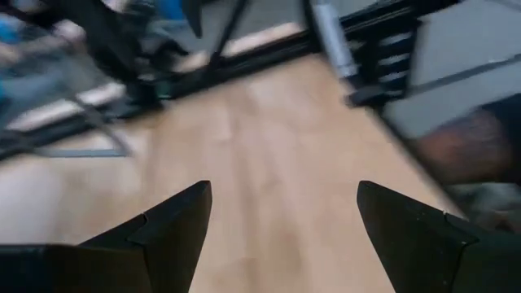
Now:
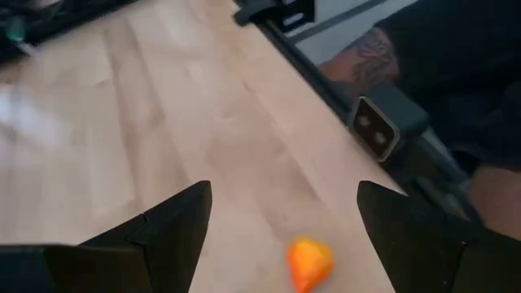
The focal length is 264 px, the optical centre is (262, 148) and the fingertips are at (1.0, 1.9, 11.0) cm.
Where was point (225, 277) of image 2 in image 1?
out of view
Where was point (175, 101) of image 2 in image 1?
[288, 170]
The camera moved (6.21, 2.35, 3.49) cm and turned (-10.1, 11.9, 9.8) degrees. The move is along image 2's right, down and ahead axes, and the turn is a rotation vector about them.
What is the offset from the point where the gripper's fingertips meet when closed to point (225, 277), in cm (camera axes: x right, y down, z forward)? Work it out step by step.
Same point in image 1: out of view, so can't triangulate
Estimated depth ≈ 19.7 cm
Right of the camera = (x − centre x) × depth / focal length = (225 − 262) × 19.7 / 264 = -2.8 cm
Down from the camera = (y − centre y) × depth / focal length = (277 − 148) × 19.7 / 264 = 9.6 cm
Offset = (right, down, depth) − fingertips = (-2.8, 9.6, 19.7) − (1.0, 1.9, 11.0) = (-3.8, 7.7, 8.7) cm
Between the fingers? no
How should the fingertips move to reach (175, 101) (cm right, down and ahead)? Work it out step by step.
Same point in image 1: (288, 170)
Lens distortion: small
Without the rotation = (288, 170) rotated by (10.1, -11.9, -9.8) degrees = (232, 123)
Parallax in x = 232 − 175 = 57 px
Pixels from centre = 232 − 262 = -30 px
Depth = (focal length × move right − pixels from centre × move ahead) / parallax = (264 × 6.21 − (-30) × 3.49) / 57 = (1639.44 − (-104.7)) / 57 = 1744.14 / 57 = 30.6 cm
Right of the camera = (x − centre x) × depth / focal length = (175 − 262) × 30.6 / 264 = -10.1 cm
Down from the camera = (y − centre y) × depth / focal length = (101 − 148) × 30.6 / 264 = -5.4 cm
Offset = (right, down, depth) − fingertips = (-10.1, -5.4, 30.6) − (1.0, 1.9, 11.0) = (-11.1, -7.3, 19.6) cm
Between the fingers? no
